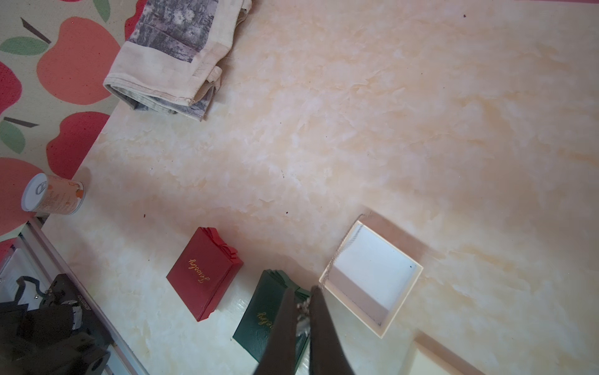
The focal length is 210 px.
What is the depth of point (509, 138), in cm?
26.1
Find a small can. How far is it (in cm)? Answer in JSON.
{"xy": [53, 194], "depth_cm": 42.8}
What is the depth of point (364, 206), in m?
0.290
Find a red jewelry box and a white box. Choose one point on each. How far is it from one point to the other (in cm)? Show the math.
Red jewelry box: at (200, 276), depth ≈ 29.5 cm
White box: at (371, 275), depth ≈ 26.5 cm
Offset in the image plane ≈ 23.1 cm
Depth offset = 29.5 − 26.5 = 3.0 cm
Distance = √(offset in the image plane² + depth offset²) = √(23.1² + 3.0²) = 23.3 cm
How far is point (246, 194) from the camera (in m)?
0.351
